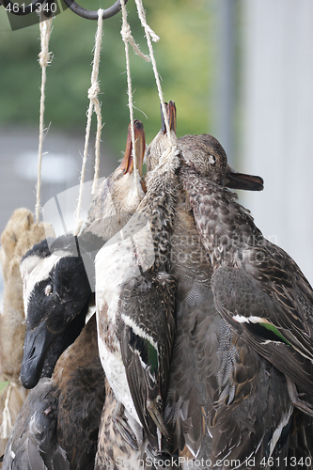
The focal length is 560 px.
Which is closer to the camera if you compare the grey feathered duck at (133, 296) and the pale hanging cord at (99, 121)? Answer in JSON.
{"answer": "grey feathered duck"}
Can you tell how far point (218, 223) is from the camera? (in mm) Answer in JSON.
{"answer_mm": 474}
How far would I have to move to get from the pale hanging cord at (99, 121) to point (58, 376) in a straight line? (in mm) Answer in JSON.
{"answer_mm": 252}
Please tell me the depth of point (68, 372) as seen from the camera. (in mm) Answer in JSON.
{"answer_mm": 551}
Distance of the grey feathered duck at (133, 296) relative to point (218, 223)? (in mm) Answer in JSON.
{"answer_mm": 96}
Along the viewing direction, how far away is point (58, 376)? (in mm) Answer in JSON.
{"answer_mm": 552}
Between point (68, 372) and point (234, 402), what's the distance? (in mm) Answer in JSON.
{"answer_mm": 186}
